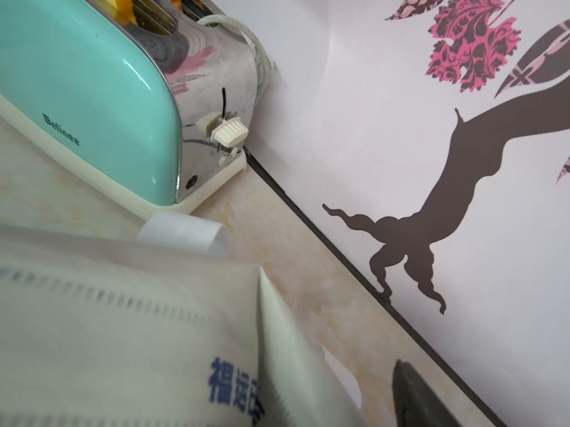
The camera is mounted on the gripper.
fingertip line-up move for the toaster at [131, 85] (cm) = 16.1 to the left, 8.8 up
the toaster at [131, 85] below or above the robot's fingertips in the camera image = above
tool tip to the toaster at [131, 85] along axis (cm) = 18.9
